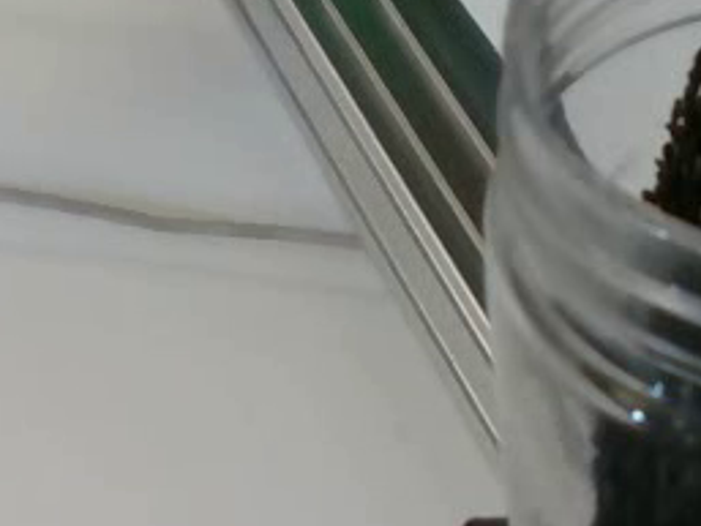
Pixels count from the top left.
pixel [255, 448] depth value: 29.0 inches
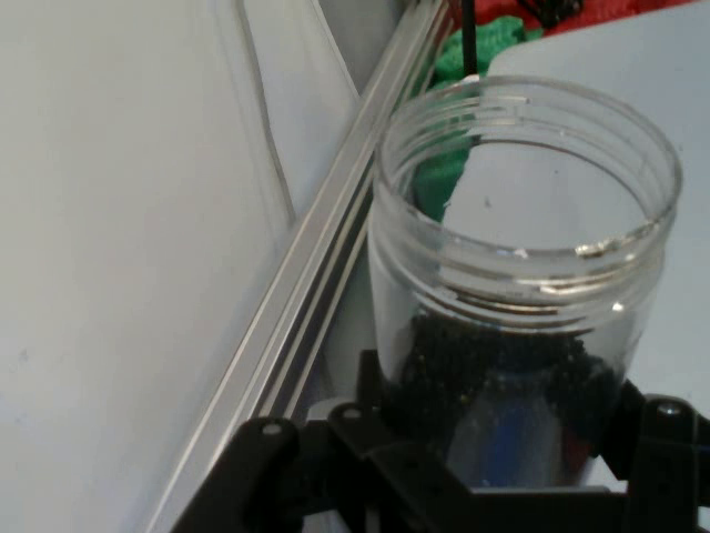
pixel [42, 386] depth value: 19.0 inches
